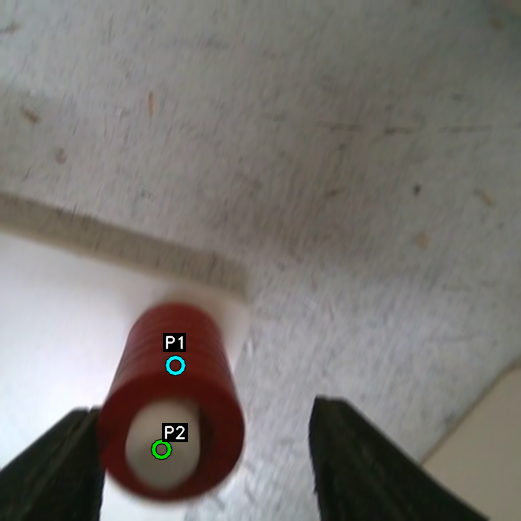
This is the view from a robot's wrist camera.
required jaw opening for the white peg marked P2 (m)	0.013
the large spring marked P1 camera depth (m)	0.085
